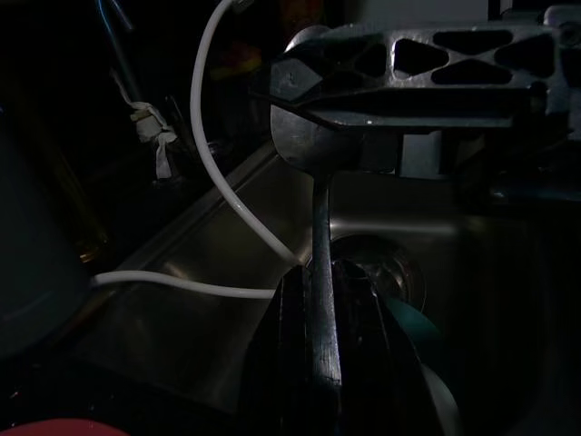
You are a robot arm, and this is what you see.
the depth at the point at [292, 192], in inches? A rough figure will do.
25 in.

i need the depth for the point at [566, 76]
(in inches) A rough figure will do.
3 in.

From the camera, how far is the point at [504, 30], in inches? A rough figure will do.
3 in.

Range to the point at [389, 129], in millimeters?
99 mm.

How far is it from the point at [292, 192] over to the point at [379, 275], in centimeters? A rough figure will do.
21 cm.

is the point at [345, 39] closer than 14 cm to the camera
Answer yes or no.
Yes.

